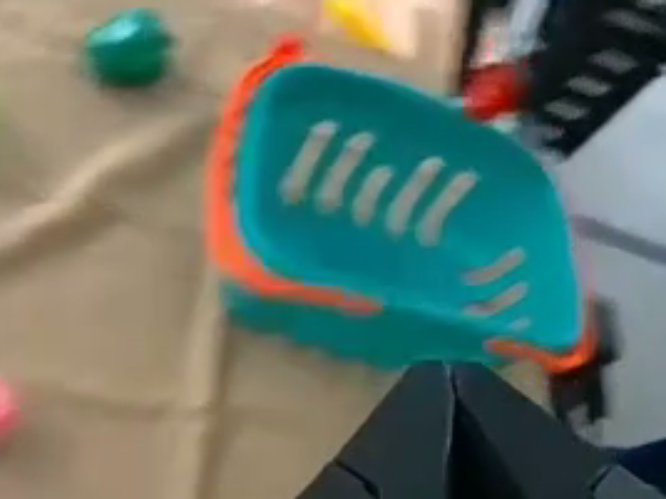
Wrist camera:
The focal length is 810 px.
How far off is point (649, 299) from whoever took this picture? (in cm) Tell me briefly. About 205.7 cm from the camera.
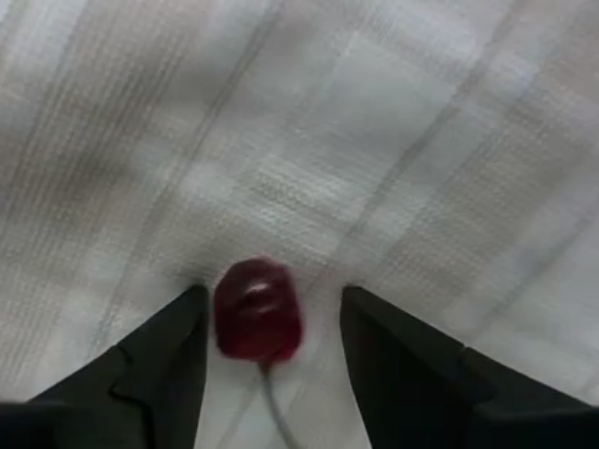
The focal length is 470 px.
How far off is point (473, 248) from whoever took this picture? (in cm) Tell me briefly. About 10.7 cm from the camera.
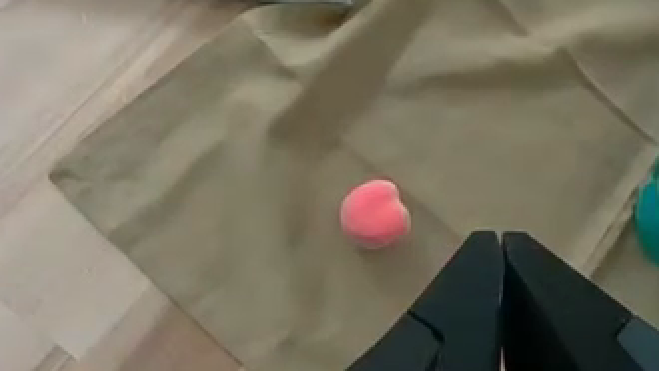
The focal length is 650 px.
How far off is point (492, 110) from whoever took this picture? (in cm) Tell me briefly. About 33.9 cm from the camera.
